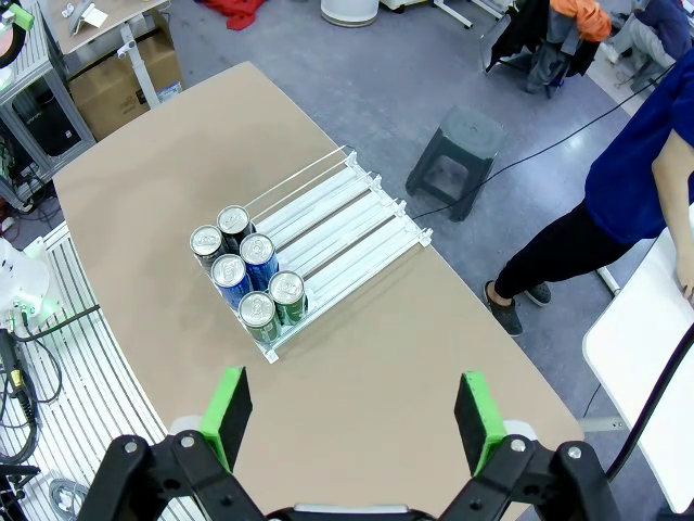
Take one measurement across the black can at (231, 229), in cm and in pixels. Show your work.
True size ≈ 4.8 cm
Edges: (222, 235), (249, 221)
Size in pixels = √((249 − 222)² + (235 − 221)²) = 30 px
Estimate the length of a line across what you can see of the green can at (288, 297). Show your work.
True size ≈ 4.5 cm
Edges: (274, 301), (305, 294)
Size in pixels = √((305 − 274)² + (301 − 294)²) = 32 px
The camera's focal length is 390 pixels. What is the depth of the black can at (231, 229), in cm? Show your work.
Distance from the camera = focal length × true size / size in pixels = 390 × 4.8 / 30 = 62.4 cm
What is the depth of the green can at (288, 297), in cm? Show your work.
Distance from the camera = focal length × true size / size in pixels = 390 × 4.5 / 32 = 54.8 cm
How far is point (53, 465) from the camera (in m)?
0.63
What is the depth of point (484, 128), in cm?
150.3
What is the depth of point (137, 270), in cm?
68.3
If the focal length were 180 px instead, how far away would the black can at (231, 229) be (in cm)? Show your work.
Distance from the camera = focal length × true size / size in pixels = 180 × 4.8 / 30 = 28.8 cm
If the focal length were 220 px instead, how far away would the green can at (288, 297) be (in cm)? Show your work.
Distance from the camera = focal length × true size / size in pixels = 220 × 4.5 / 32 = 30.9 cm
